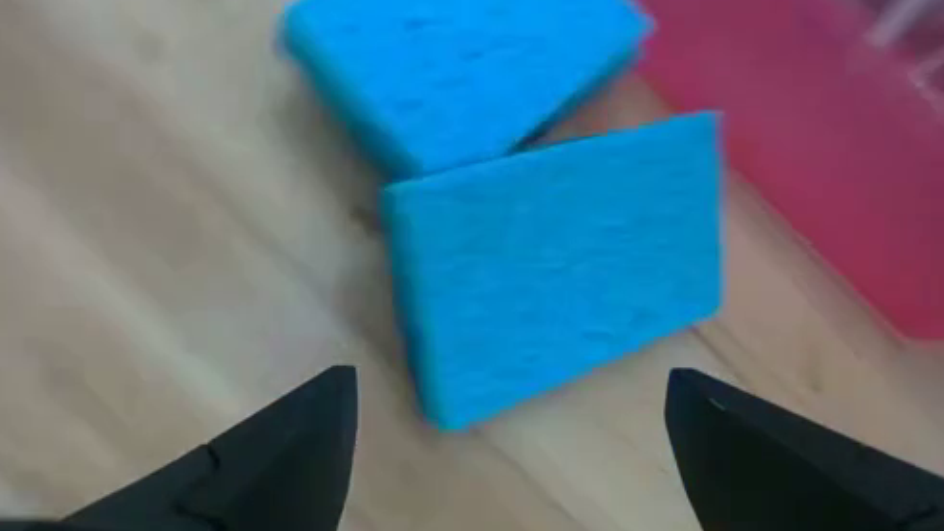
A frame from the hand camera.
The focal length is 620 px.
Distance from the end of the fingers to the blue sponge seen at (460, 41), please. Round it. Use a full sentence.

The blue sponge seen at (460, 41) sits 0.10m from the gripper's fingertips.

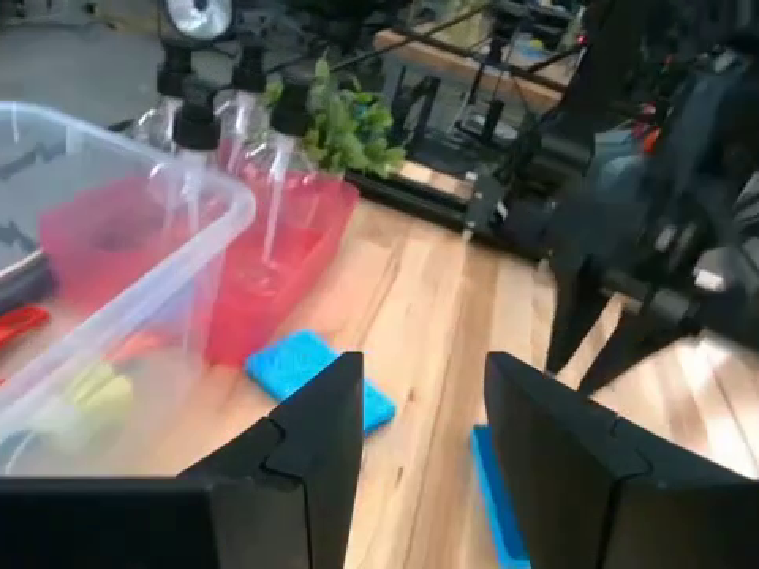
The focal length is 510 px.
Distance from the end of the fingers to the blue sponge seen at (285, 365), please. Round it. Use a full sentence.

The blue sponge seen at (285, 365) sits 0.30m from the gripper's fingertips.

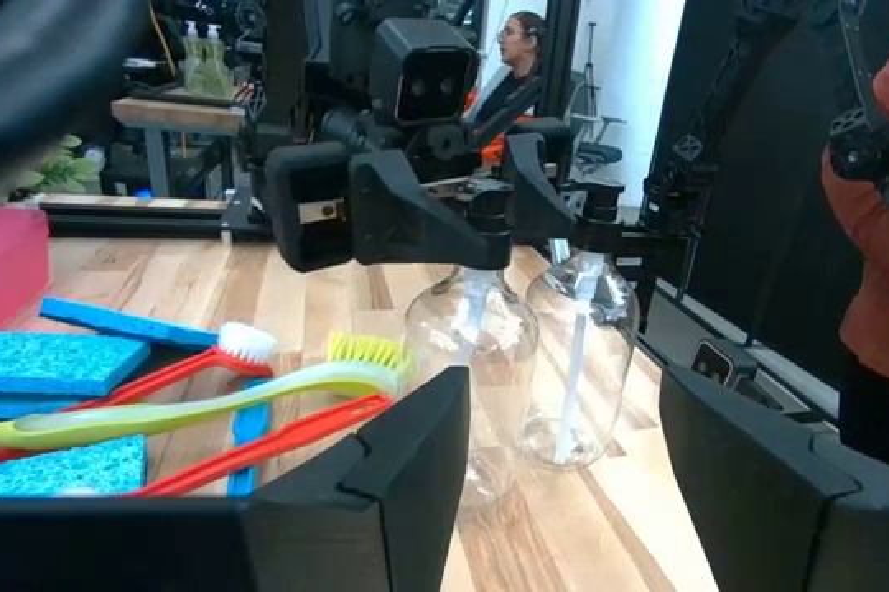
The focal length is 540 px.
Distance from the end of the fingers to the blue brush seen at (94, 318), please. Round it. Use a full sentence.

The blue brush seen at (94, 318) sits 0.44m from the gripper's fingertips.

